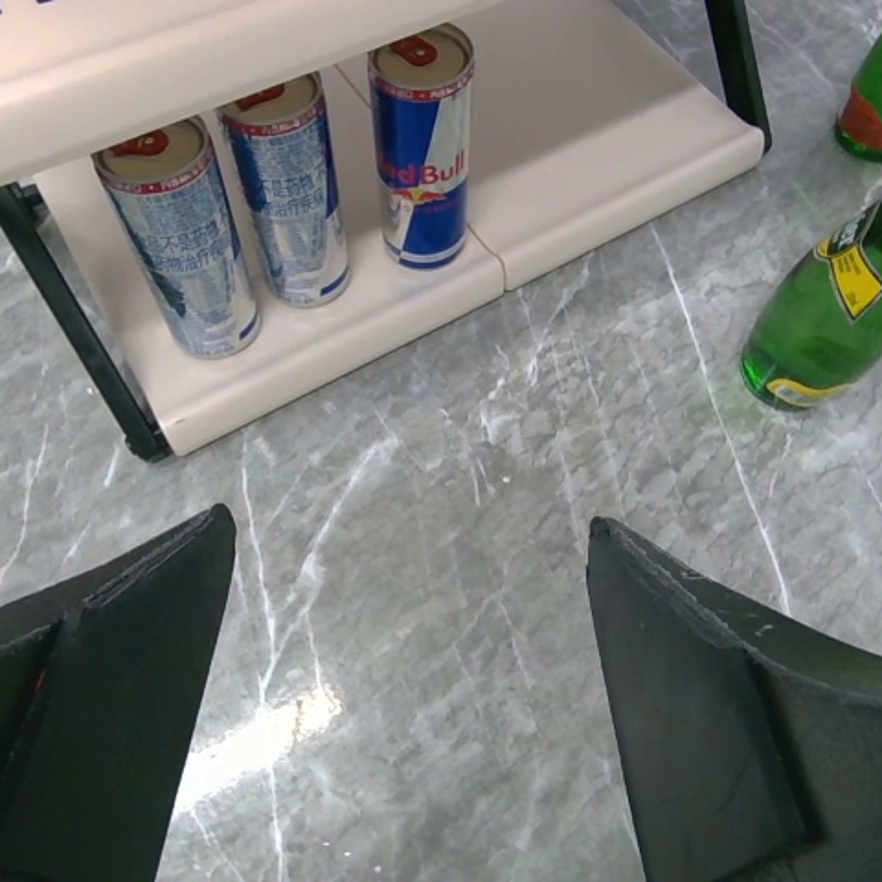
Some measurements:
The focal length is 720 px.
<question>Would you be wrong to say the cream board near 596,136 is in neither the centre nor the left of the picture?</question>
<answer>no</answer>
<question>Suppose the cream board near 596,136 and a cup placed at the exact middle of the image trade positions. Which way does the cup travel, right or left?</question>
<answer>right</answer>
